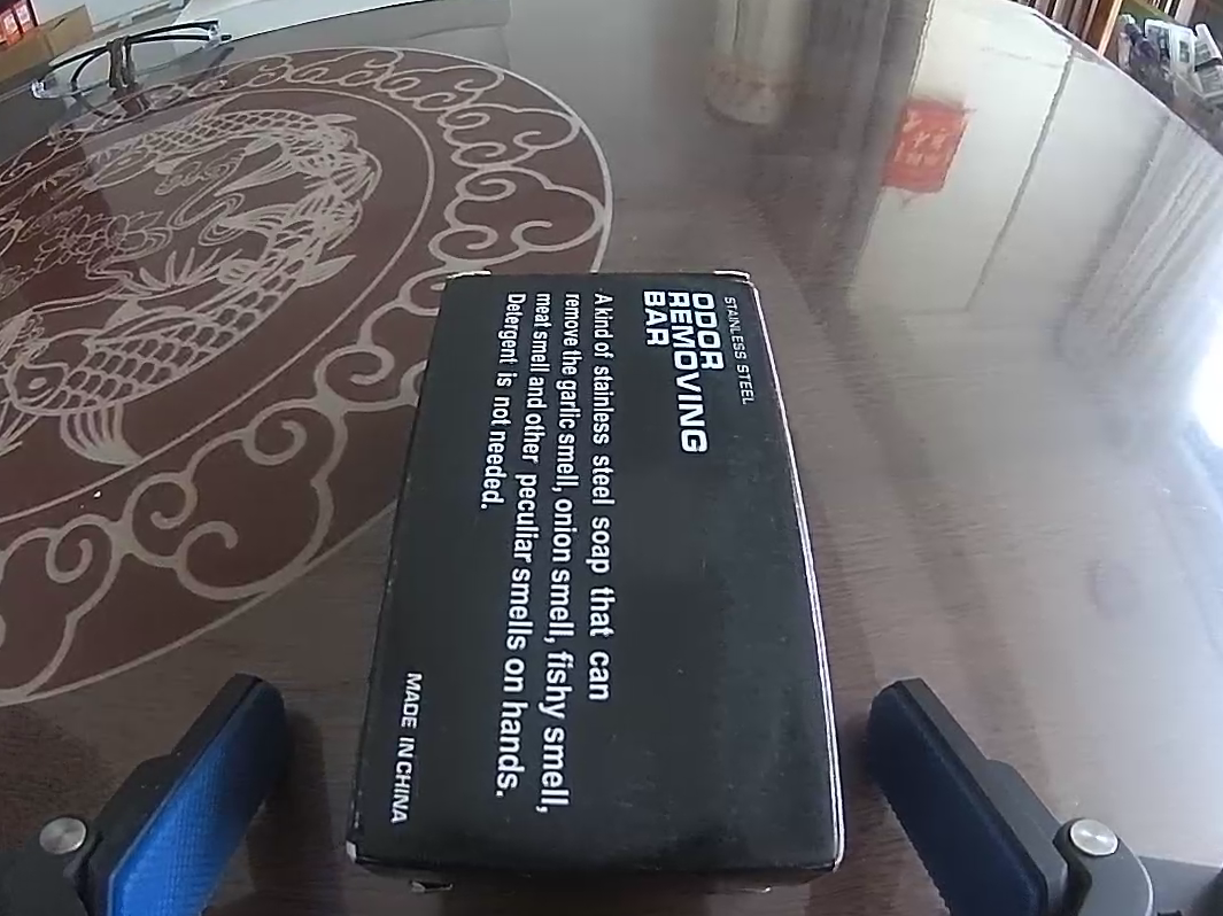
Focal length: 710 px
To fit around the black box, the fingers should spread 2.2 in.
